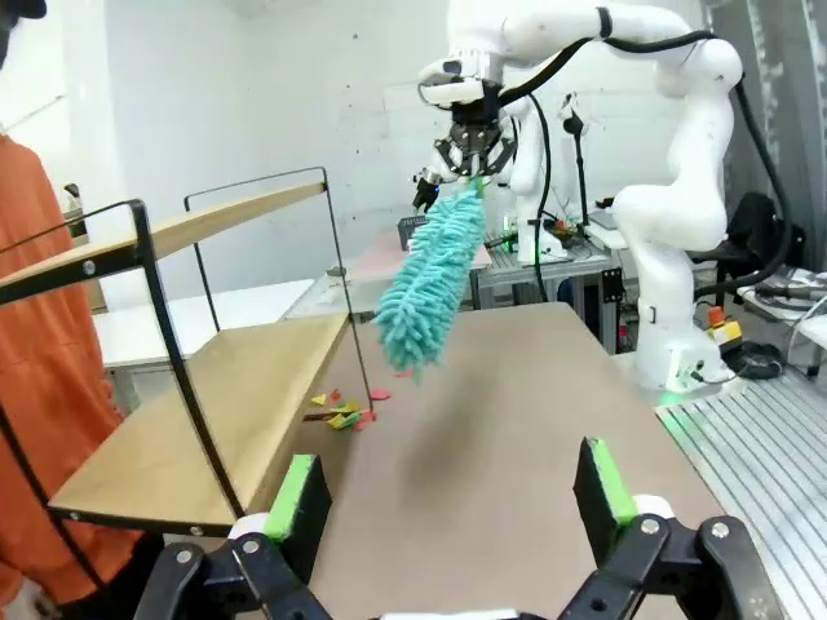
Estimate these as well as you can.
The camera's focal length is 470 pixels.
The distance from the orange hoodie at [56, 390] to the soft microfibre duster at [418, 309] is 50.4 cm.
The soft microfibre duster at [418, 309] measures 7.4 cm across.
The camera depth at the orange hoodie at [56, 390] is 50.0 cm.
